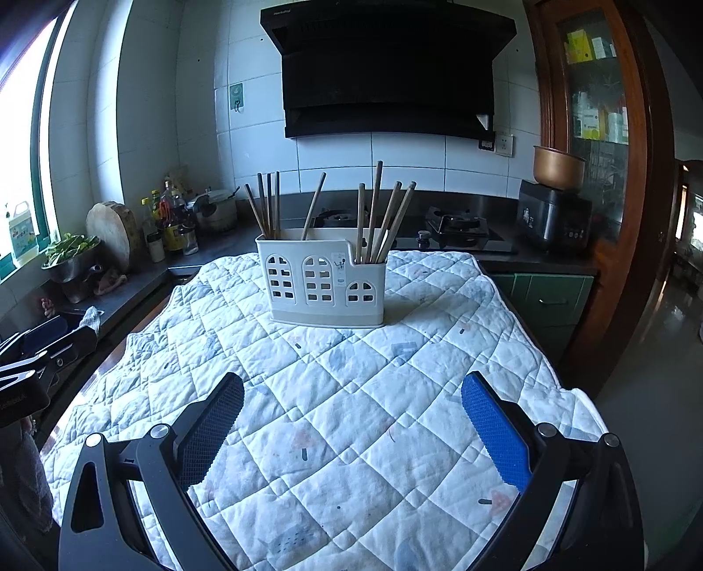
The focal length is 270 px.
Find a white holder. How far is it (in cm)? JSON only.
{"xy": [316, 284], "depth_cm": 39.9}
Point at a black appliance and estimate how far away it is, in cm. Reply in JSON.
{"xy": [555, 218], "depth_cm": 70.0}
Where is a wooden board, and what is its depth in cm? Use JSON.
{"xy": [125, 236], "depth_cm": 66.7}
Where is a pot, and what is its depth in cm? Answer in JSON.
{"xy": [213, 209], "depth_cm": 97.7}
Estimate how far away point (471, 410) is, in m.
0.100
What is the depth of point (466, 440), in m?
0.240
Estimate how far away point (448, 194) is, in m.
1.102
